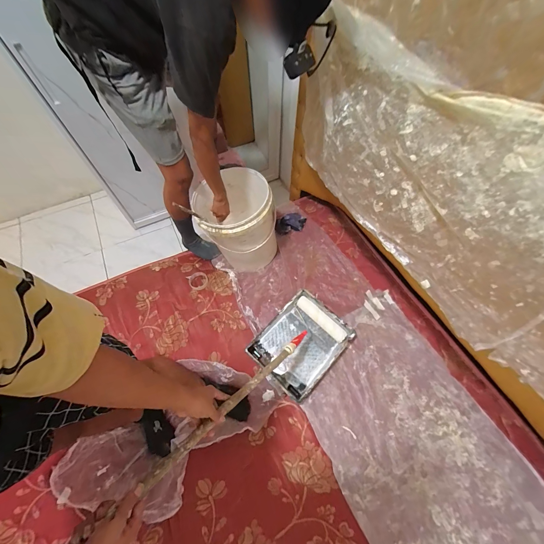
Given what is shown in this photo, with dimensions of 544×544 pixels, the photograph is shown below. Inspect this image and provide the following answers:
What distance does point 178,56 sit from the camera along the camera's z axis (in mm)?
745

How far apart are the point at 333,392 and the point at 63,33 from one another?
1.295m

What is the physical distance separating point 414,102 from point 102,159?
142.6cm

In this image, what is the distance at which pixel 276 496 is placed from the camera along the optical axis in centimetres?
80.6

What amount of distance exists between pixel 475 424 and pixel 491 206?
2.552 ft

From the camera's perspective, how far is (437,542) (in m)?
0.737

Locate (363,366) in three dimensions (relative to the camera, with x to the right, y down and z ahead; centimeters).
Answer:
(35.3, 36.7, 97.9)

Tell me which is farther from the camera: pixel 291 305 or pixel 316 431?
pixel 291 305

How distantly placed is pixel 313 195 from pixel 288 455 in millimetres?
1125

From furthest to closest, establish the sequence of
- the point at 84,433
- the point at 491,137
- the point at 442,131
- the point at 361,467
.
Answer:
the point at 361,467 → the point at 84,433 → the point at 442,131 → the point at 491,137

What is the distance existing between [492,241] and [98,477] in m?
1.297

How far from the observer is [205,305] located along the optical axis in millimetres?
1124

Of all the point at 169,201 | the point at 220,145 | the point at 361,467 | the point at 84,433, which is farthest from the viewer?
the point at 220,145

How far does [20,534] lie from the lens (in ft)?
2.439

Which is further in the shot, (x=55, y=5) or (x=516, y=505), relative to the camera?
(x=516, y=505)

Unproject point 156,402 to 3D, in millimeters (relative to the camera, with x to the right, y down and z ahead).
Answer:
(-215, 243, 470)

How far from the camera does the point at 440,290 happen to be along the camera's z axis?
2.322 ft

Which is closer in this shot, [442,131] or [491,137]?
[491,137]

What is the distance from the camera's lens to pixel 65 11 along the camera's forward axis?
21.33 inches

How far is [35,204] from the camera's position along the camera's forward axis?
5.312ft

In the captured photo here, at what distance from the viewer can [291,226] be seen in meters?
1.276

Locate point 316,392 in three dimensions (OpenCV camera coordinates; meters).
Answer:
(0.165, 0.446, 0.941)

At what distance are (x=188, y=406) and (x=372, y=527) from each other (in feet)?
2.371
